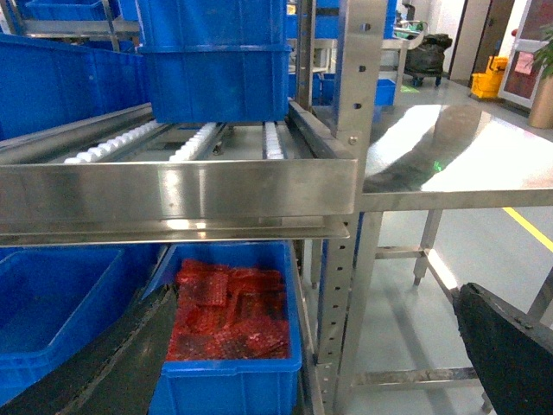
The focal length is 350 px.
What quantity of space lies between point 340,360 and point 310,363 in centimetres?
8.0

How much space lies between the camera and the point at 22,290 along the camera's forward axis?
101.6 cm

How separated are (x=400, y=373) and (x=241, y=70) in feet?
2.94

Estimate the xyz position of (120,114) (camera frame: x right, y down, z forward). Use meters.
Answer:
(-0.388, -0.241, 0.834)

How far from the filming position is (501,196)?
635 mm

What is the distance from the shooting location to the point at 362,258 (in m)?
0.70

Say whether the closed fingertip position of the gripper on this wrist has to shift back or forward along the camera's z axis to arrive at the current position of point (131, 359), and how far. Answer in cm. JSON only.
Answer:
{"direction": "back", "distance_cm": 2.7}

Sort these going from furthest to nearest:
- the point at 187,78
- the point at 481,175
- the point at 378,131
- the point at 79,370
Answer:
the point at 378,131
the point at 187,78
the point at 481,175
the point at 79,370

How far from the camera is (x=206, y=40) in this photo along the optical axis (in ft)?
2.54

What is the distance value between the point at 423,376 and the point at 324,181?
2.665 feet

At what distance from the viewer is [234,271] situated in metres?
0.99

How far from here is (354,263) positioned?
70.5 centimetres

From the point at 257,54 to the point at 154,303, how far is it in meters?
0.79

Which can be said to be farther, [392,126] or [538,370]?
[392,126]

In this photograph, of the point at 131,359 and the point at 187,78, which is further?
the point at 187,78

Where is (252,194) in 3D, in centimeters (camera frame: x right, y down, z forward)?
(-3.3, -2.4, 39.8)

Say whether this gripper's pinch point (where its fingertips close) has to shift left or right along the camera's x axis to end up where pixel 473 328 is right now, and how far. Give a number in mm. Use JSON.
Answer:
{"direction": "right", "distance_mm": 42}

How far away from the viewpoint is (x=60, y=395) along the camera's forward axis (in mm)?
61

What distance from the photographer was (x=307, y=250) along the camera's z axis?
146.1 centimetres

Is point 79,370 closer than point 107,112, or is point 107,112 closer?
point 79,370

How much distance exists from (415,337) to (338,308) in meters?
0.75

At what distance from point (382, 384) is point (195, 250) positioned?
0.64 meters

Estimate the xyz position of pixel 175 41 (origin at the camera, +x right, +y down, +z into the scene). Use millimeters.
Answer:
(-237, -386, 775)

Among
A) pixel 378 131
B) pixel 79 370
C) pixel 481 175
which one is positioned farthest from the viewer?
pixel 378 131

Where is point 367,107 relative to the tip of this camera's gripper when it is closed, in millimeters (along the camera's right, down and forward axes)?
(110, -172, 383)

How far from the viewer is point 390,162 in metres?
0.74

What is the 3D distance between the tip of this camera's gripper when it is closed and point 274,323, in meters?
0.74
